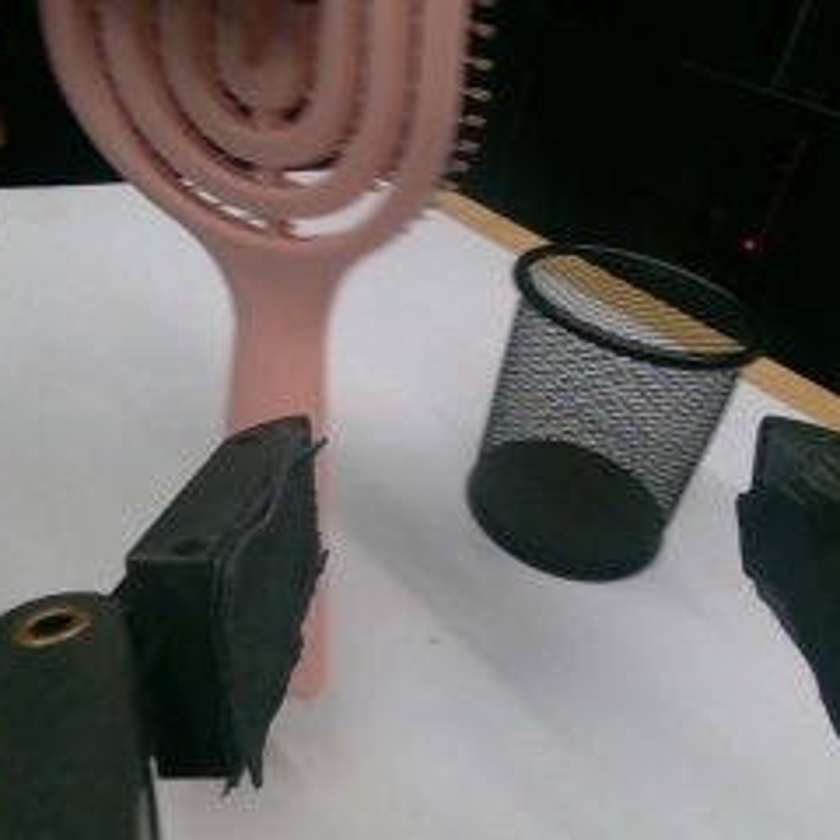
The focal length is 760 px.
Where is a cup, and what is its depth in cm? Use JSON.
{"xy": [582, 348], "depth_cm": 23.7}
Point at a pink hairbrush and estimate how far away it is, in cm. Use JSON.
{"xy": [232, 96], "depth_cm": 12.6}
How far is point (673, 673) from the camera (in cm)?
25.4
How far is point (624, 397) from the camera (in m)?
0.24
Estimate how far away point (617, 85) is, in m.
1.61
